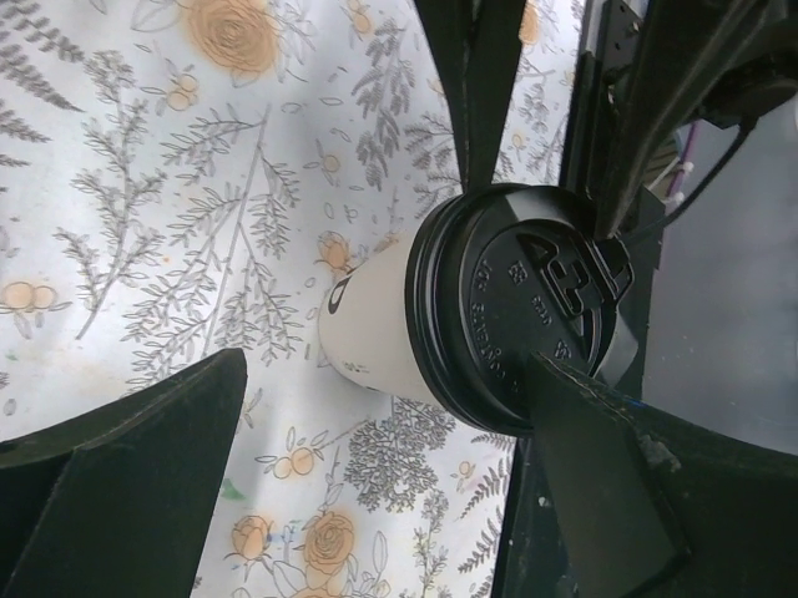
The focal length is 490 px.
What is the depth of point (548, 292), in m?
0.160
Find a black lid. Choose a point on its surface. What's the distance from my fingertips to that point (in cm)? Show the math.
Where the fingertips would meet: pixel (384, 362), depth: about 14.9 cm
Black lid: pixel (511, 280), depth: about 15.3 cm
Forward = object depth - fingertip depth = 15.3 - 14.9 = 0.4 cm
Right of the fingertips: about 4.0 cm
Down from the fingertips: about -2.5 cm
Distance = sqrt(forward^2 + right^2 + down^2) = sqrt(0.4^2 + 4.0^2 + (-2.5)^2) = 4.7 cm
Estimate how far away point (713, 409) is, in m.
0.456
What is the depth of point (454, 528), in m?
0.278
